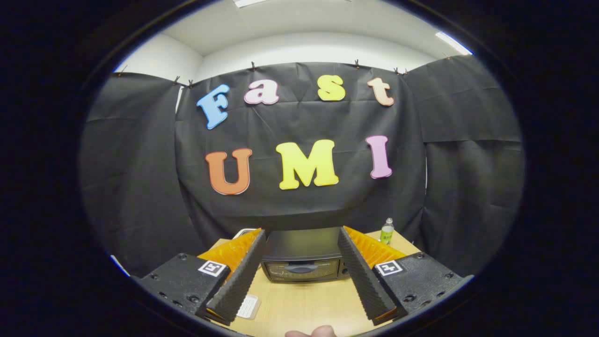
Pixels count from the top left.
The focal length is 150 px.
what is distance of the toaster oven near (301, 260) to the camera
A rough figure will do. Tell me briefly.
Somewhere near 0.40 m.

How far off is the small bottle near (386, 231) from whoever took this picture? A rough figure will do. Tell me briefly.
Close to 0.55 m.

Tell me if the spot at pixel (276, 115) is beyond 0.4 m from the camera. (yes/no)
yes

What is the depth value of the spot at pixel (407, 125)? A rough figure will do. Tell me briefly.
The camera is 0.89 m from the spot at pixel (407, 125).

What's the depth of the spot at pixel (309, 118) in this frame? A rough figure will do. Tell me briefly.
Close to 0.88 m.

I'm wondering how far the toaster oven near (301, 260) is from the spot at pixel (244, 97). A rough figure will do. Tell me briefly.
Roughly 1.06 m.

